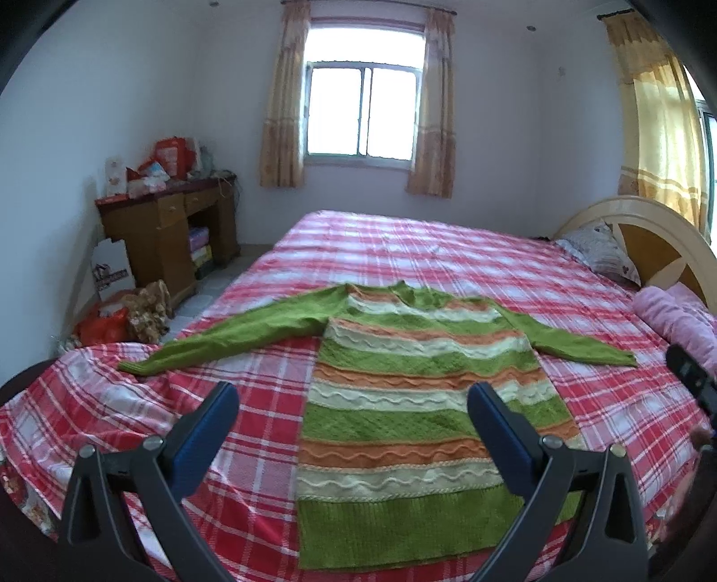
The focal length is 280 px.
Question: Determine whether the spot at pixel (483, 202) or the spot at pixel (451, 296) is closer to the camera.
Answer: spot at pixel (451, 296)

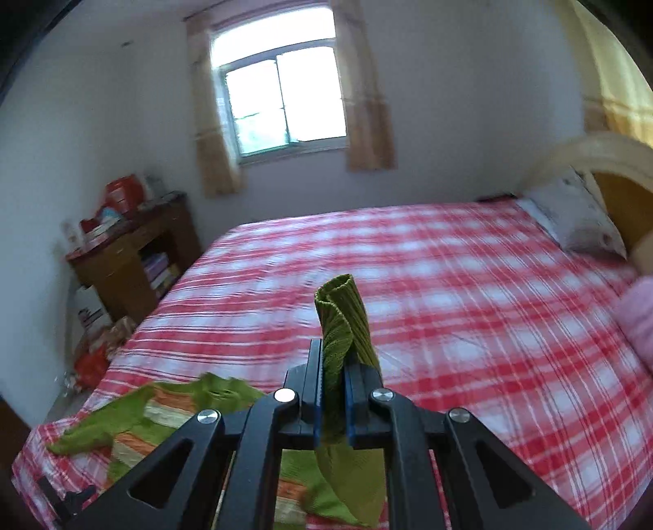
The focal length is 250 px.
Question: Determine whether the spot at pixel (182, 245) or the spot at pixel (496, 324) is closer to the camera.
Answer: spot at pixel (496, 324)

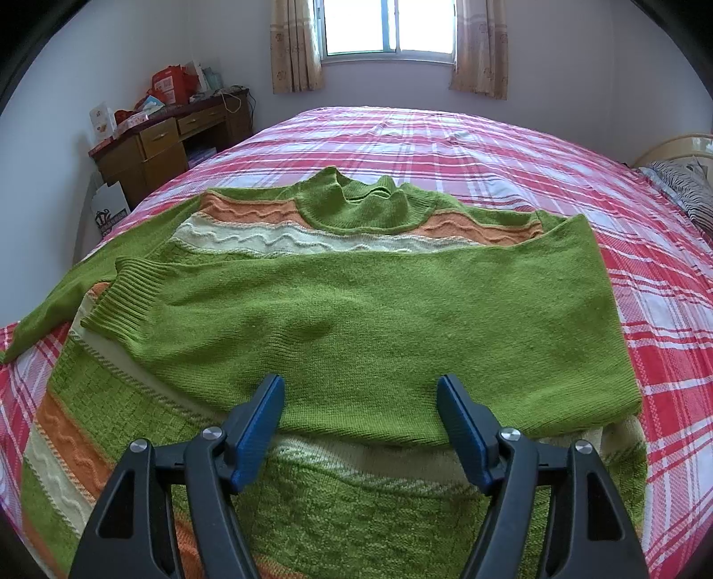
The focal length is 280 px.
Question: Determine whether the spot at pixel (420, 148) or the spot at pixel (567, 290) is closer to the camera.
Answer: spot at pixel (567, 290)

